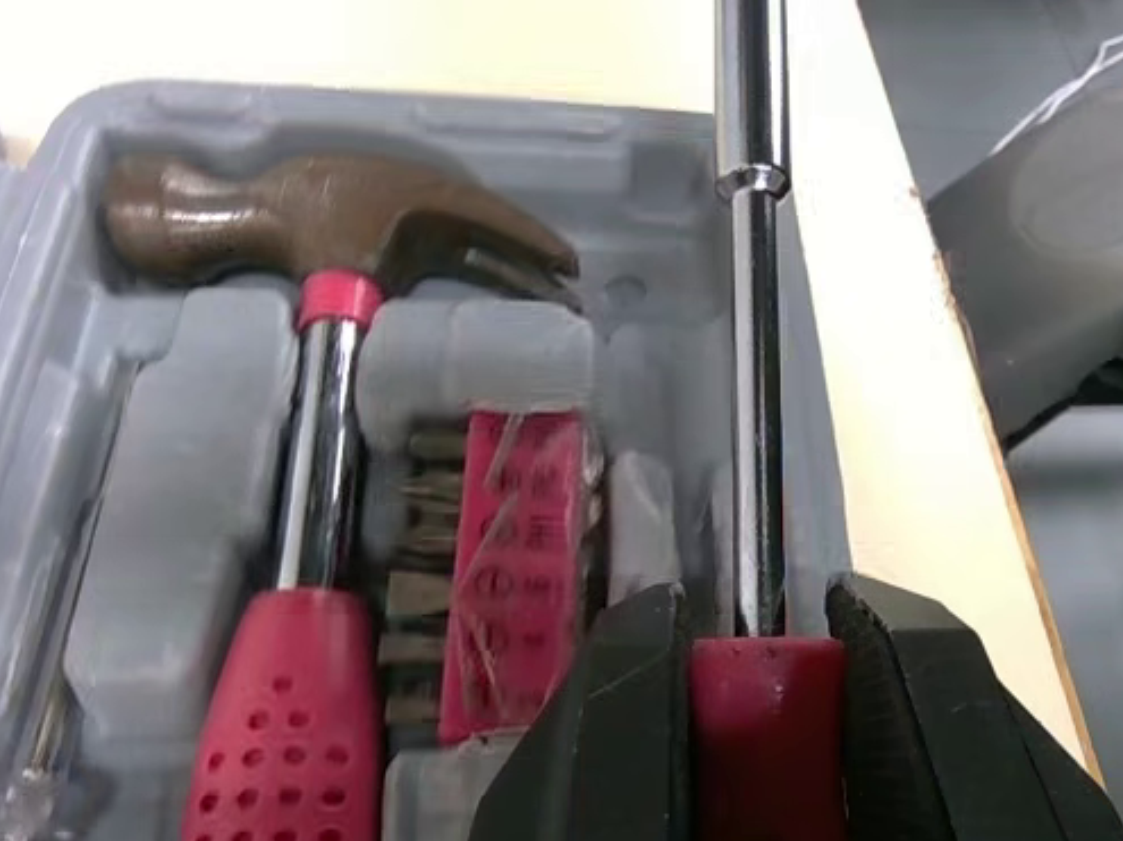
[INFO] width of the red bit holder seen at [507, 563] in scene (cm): 1.6
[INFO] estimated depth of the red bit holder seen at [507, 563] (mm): 121
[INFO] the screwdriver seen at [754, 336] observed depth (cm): 10.5
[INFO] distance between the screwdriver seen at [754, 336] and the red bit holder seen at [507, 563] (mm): 45
